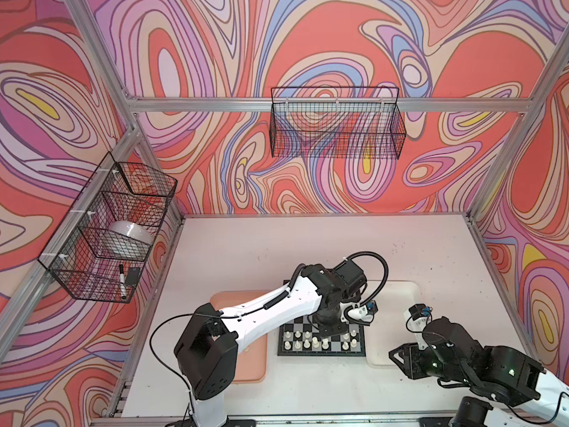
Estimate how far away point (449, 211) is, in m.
1.294
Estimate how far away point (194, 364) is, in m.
0.469
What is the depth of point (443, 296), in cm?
101.3
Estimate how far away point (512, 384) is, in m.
0.479
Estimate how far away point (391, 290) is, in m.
1.011
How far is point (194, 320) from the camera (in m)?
0.477
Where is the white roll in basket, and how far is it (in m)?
(127, 239), 0.711 m
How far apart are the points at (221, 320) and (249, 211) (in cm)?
82.9
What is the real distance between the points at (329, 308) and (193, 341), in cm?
25.8
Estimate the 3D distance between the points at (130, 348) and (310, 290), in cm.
70.8
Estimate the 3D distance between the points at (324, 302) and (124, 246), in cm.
50.1
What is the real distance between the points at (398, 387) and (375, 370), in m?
0.071
